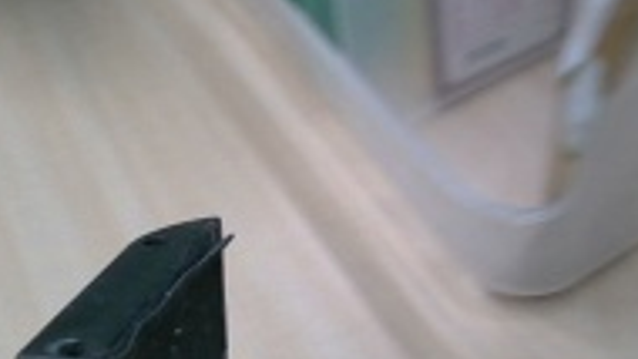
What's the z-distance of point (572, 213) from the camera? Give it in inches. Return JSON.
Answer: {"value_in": 6.3}
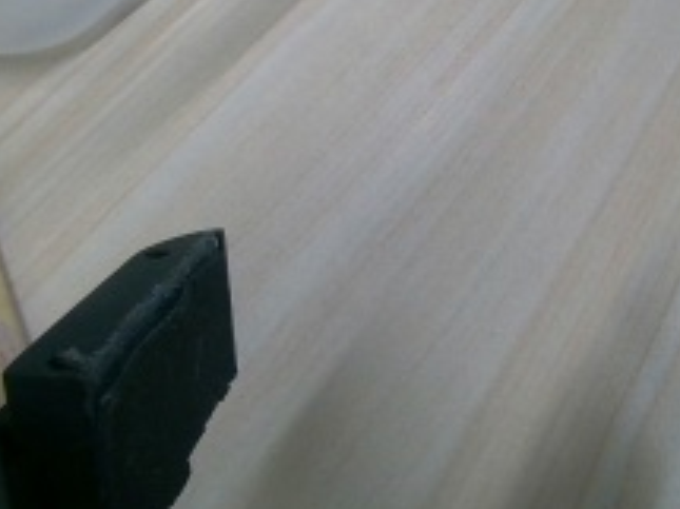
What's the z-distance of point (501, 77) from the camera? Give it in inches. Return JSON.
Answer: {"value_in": 6.1}
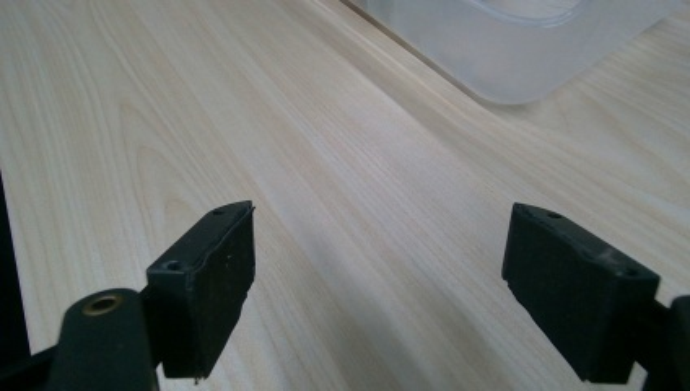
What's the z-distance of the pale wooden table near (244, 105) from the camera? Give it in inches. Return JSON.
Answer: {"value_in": 7.7}
